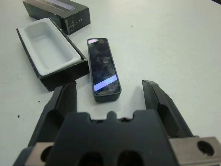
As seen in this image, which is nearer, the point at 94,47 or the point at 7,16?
the point at 94,47

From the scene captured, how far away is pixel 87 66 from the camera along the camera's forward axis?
13.7cm

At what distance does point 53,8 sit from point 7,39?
10.3 cm

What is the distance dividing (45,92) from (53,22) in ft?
0.396

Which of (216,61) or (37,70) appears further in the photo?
(216,61)

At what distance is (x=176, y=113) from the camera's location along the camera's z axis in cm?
7.3

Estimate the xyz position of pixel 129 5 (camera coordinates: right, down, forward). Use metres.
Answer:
(0.042, -0.223, 0.274)

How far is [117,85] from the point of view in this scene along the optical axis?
0.119 meters

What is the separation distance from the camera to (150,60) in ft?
0.562

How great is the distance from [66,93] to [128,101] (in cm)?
7.3

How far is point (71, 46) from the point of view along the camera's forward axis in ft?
0.451

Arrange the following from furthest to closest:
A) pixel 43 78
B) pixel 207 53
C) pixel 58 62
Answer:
1. pixel 207 53
2. pixel 58 62
3. pixel 43 78

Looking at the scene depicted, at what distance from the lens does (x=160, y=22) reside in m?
0.236

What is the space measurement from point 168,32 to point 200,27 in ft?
0.306

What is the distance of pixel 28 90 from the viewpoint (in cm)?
12.8

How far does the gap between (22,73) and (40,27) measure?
0.082 metres

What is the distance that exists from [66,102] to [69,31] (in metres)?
0.164

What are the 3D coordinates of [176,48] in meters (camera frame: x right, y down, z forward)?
(0.117, -0.075, 0.190)

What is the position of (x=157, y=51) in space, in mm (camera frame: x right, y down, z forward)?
(76, -66, 183)

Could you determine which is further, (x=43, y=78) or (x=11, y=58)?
(x=11, y=58)

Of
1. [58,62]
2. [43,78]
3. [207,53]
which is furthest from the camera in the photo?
[207,53]

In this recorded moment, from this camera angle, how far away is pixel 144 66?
0.164 metres

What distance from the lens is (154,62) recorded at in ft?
0.555
